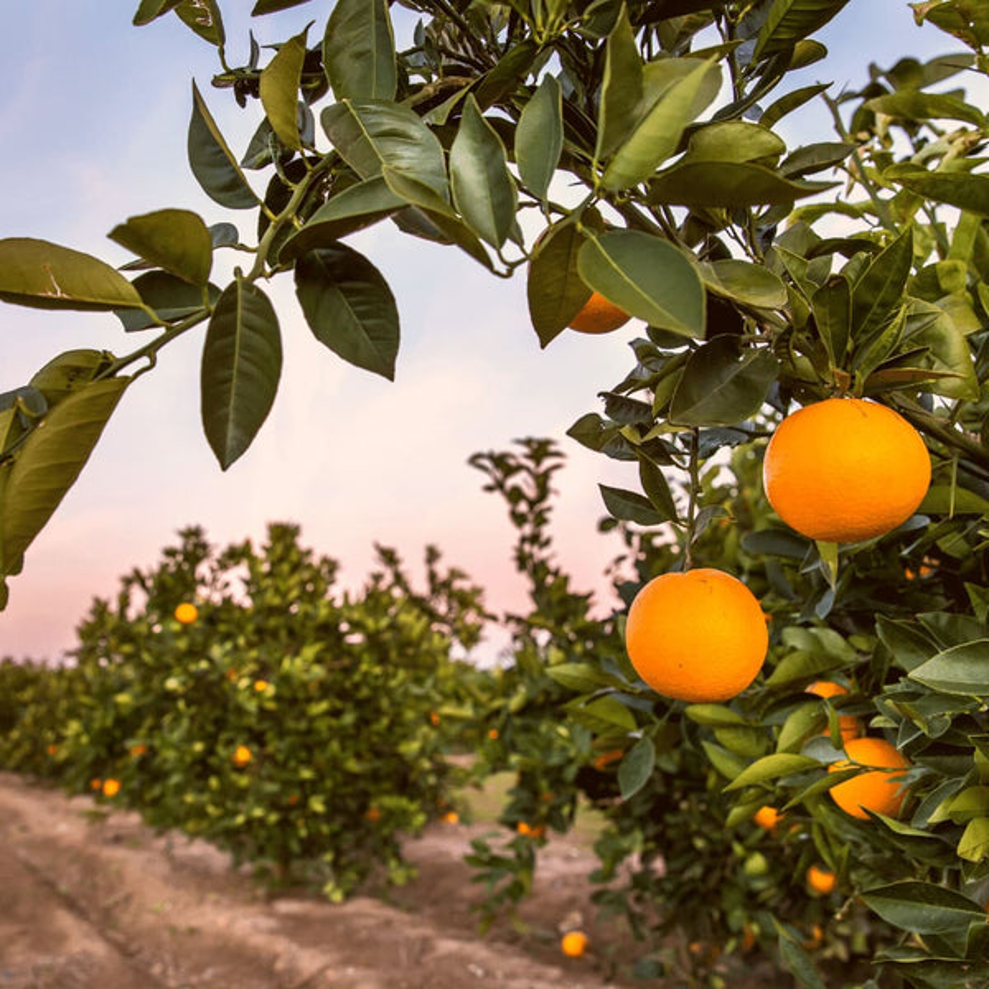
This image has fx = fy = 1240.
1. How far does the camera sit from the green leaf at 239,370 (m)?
0.530 m
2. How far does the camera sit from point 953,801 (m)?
0.720 m
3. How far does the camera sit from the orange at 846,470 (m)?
0.607 m
